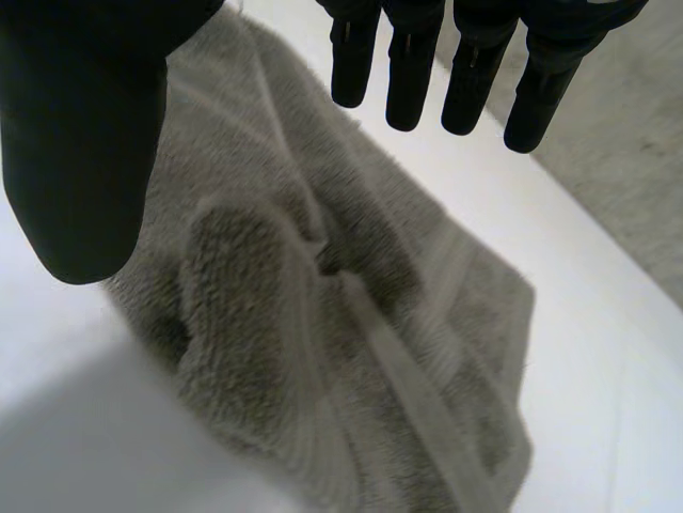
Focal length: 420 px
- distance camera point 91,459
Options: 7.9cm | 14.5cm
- 14.5cm
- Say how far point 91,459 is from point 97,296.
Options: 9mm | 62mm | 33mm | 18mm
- 62mm
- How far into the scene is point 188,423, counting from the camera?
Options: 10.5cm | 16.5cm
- 16.5cm
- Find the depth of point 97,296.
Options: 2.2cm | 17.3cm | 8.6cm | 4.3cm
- 17.3cm
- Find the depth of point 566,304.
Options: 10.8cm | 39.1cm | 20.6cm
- 39.1cm
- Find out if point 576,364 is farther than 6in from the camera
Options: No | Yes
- Yes
